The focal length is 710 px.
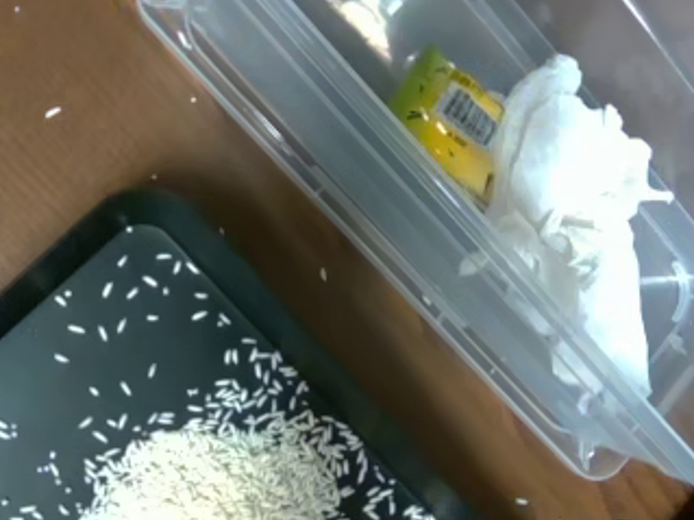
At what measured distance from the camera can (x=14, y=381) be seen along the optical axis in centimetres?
27.8

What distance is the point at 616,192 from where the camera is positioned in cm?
32.0

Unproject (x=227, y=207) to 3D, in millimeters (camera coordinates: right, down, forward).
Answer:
(-54, -23, 316)

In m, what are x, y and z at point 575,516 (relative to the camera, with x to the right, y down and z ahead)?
(0.116, 0.132, 0.363)

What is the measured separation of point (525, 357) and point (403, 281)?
65 millimetres

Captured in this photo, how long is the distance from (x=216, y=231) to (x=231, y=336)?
0.047m

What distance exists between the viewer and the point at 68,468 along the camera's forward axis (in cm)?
28.3

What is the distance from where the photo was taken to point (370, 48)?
0.342 metres

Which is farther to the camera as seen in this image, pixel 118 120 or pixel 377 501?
pixel 377 501

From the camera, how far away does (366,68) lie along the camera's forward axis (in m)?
0.341

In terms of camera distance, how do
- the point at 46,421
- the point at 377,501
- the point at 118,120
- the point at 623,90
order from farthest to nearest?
the point at 623,90 > the point at 377,501 > the point at 118,120 > the point at 46,421

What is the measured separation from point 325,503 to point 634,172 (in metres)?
0.202

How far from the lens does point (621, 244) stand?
1.013ft

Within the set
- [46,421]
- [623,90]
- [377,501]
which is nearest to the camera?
[46,421]

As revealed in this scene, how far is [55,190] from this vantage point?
0.958 feet

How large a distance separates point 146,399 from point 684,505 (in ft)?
0.957

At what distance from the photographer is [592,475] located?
36.3 cm

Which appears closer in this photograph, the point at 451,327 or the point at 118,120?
the point at 118,120

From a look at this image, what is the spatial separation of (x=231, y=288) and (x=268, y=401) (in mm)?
54

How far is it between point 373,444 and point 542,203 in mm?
132

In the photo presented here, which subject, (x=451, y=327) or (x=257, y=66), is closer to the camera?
(x=257, y=66)

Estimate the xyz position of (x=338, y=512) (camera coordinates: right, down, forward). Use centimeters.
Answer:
(-0.4, 11.7, 32.1)

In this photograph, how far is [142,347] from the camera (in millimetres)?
297
